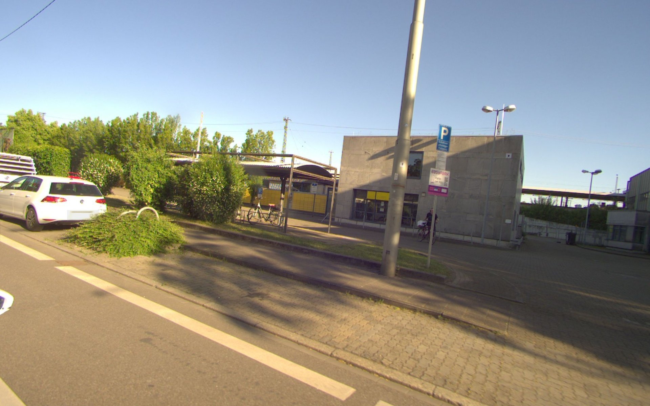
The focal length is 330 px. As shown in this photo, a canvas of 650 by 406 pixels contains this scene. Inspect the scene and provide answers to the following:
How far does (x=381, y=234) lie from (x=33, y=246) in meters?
16.3

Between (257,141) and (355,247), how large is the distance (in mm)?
25837

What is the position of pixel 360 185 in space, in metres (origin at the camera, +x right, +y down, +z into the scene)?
(2.64, -1.93, 25.73)

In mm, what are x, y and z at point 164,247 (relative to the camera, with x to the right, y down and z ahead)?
(-3885, 813, 8003)

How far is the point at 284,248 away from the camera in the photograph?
915 cm

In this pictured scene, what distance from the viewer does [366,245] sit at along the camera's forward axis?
454 inches

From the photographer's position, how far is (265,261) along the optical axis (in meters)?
7.57

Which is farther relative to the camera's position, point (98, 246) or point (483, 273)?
point (483, 273)

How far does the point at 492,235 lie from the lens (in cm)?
2089

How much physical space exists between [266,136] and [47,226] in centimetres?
2669

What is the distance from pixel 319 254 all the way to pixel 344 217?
17780 mm

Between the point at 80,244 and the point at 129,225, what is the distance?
128 cm

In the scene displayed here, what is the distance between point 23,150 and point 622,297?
88.2ft

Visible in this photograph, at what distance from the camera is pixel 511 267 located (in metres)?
11.4

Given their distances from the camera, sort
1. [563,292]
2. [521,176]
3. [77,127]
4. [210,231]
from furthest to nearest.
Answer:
[77,127] > [521,176] > [210,231] > [563,292]

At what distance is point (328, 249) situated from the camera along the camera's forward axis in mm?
9022

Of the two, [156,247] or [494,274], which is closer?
[156,247]

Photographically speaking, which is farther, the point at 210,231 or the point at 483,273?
the point at 210,231

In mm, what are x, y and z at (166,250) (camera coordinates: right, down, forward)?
(-3811, 893, 7966)

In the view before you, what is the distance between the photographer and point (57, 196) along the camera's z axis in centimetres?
887

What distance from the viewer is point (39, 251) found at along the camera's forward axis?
696cm

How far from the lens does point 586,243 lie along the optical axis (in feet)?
125

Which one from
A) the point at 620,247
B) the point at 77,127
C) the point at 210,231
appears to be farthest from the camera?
the point at 77,127
